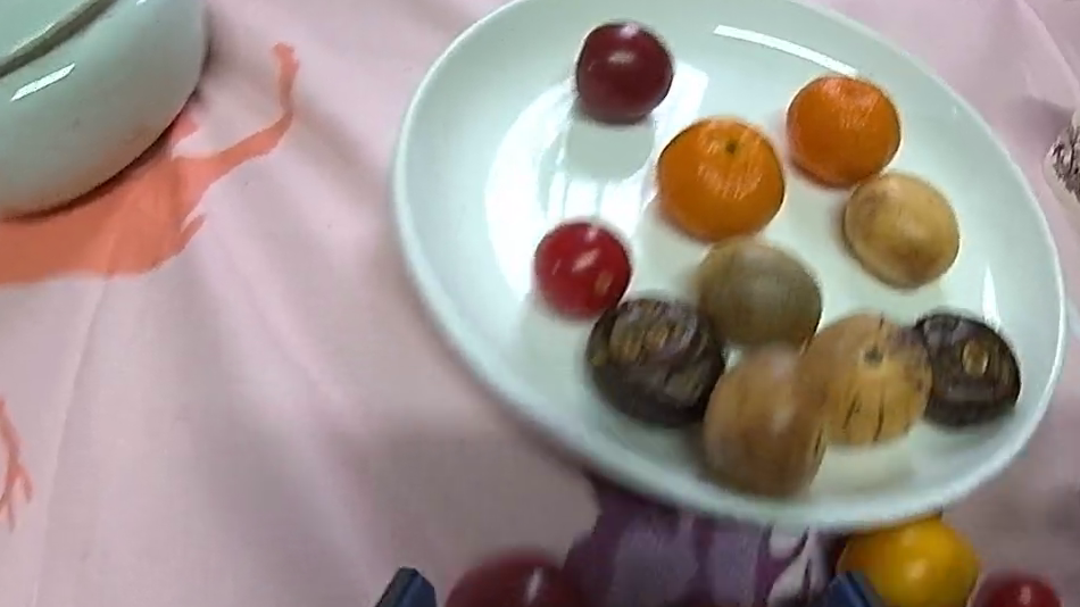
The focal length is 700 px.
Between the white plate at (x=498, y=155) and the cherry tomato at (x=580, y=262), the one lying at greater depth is the white plate.
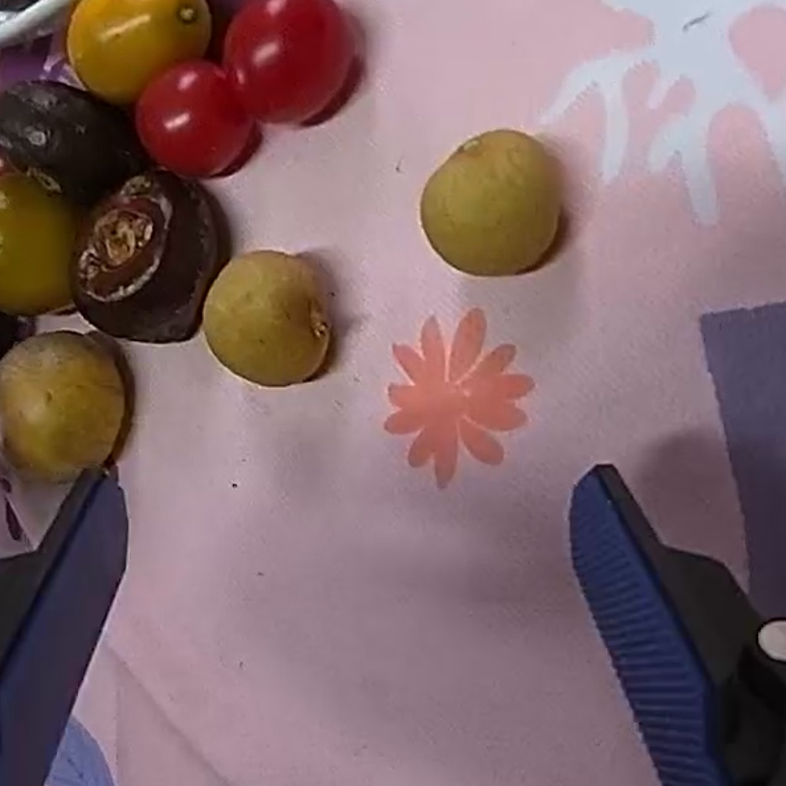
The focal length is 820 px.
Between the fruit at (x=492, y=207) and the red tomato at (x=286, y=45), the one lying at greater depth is the red tomato.
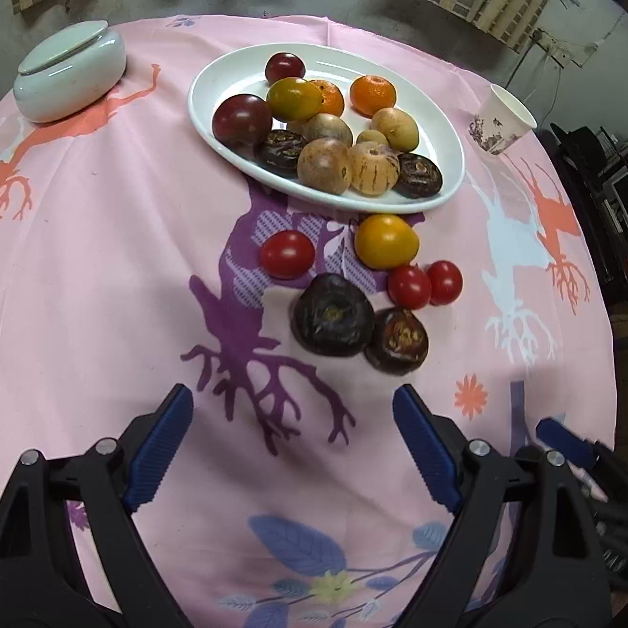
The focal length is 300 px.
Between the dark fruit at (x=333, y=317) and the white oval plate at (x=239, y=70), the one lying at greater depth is the white oval plate.
